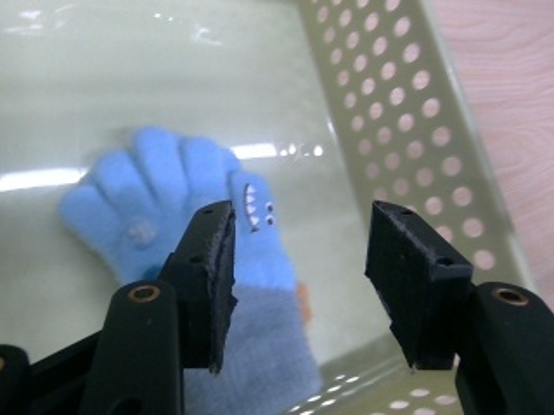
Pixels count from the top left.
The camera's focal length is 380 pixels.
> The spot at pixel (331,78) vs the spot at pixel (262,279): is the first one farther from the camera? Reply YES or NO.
YES
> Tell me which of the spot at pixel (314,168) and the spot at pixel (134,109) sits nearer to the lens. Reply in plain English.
Between the spot at pixel (314,168) and the spot at pixel (134,109), the one more in the foreground is the spot at pixel (134,109).
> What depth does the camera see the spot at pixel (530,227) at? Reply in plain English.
The z-distance from the camera to the spot at pixel (530,227) is 31.2 cm.
